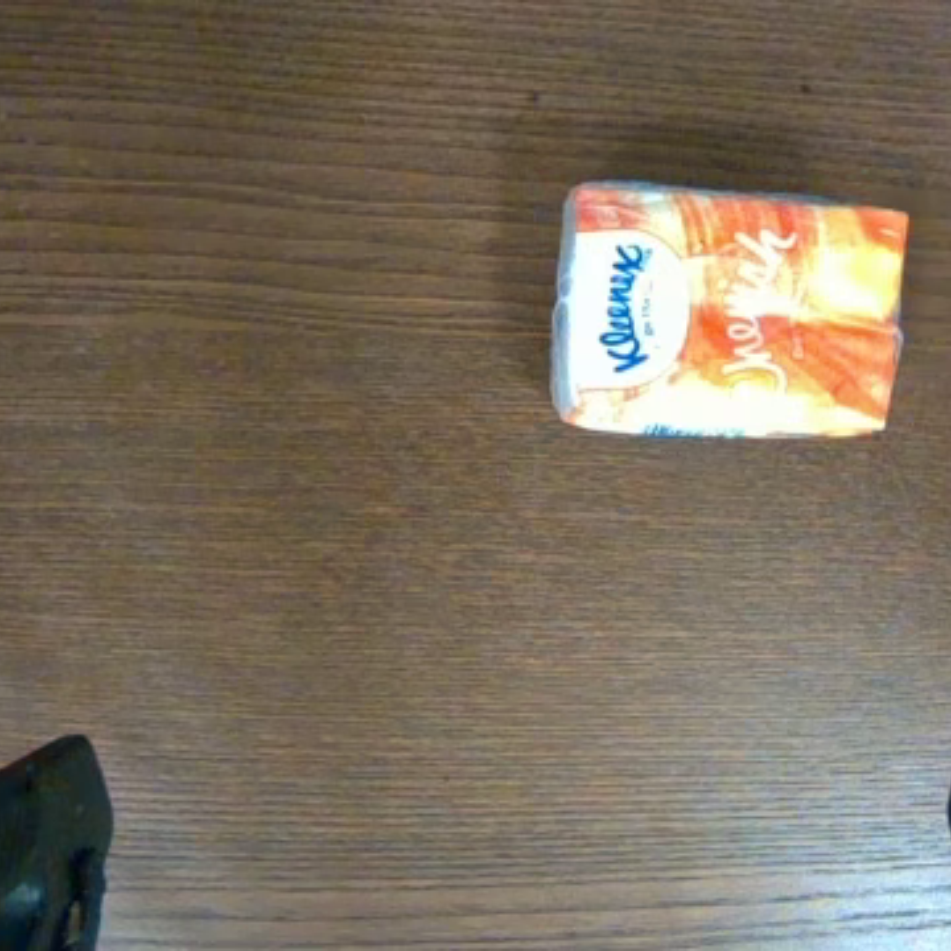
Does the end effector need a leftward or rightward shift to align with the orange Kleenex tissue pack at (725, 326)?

Right

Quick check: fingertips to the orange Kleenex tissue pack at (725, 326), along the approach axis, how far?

Approx. 0.113 m

